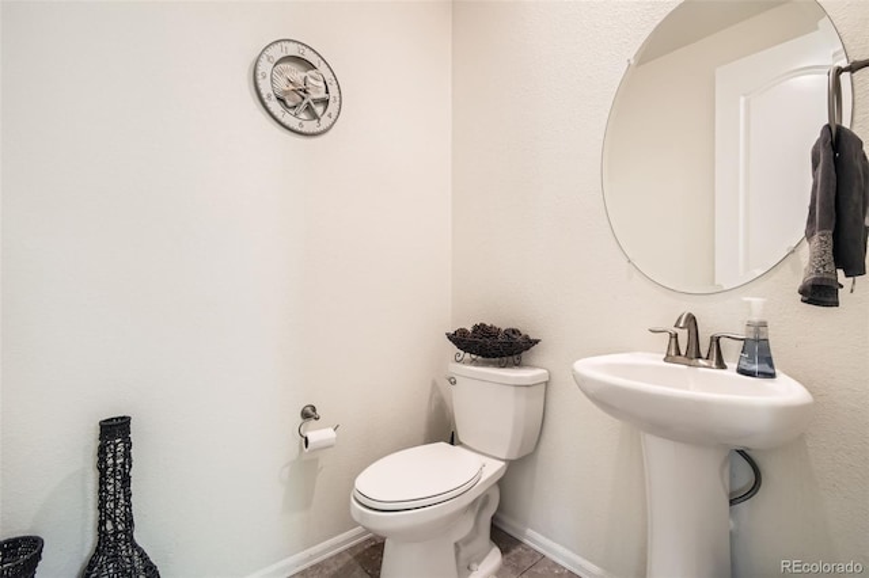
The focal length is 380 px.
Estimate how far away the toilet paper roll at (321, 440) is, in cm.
135.6
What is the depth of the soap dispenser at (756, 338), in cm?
91.3
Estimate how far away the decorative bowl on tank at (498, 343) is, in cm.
147.3
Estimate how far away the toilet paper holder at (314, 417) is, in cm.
142.3
